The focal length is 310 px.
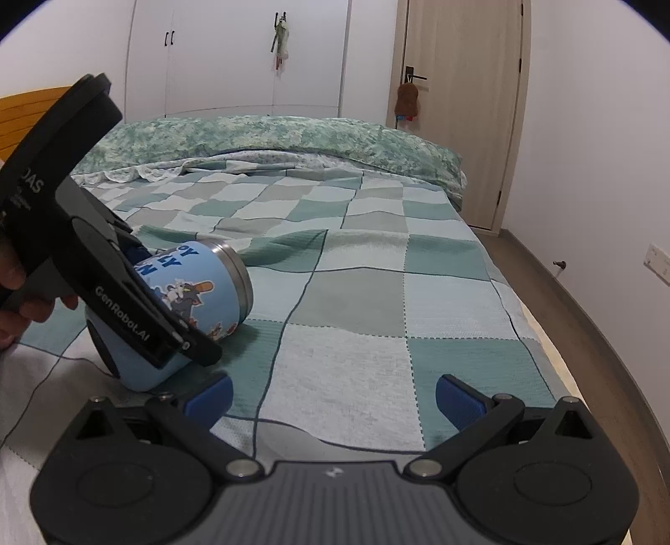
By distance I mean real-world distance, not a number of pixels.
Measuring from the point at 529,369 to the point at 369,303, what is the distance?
0.475 feet

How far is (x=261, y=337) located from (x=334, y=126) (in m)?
0.782

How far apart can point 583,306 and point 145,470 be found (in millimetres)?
1585

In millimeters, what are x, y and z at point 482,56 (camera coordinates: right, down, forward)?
(923, -1571, 1364)

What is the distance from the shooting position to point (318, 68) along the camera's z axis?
1545 millimetres

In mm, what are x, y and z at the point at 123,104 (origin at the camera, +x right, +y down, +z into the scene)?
(-1688, -1557, 1630)

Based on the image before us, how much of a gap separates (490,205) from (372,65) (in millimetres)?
1237

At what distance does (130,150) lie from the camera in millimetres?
862

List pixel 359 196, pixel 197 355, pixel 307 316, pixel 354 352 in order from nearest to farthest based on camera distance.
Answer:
pixel 197 355
pixel 354 352
pixel 307 316
pixel 359 196

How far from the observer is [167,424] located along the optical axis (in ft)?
0.230

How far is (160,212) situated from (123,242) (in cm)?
35.6

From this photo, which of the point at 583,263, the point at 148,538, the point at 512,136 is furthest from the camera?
the point at 512,136

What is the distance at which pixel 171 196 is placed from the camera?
1.863 ft

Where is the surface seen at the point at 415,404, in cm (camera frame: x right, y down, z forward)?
(4.7, 6.2, 18.0)

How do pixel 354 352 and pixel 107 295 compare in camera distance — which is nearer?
pixel 107 295

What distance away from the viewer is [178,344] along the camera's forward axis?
0.139 meters

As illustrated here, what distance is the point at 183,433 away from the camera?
67 mm

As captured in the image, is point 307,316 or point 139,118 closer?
point 307,316

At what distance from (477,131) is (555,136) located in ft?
1.791

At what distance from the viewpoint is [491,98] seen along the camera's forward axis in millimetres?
1517

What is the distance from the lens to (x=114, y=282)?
0.115 meters

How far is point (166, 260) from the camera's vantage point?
18.0 centimetres
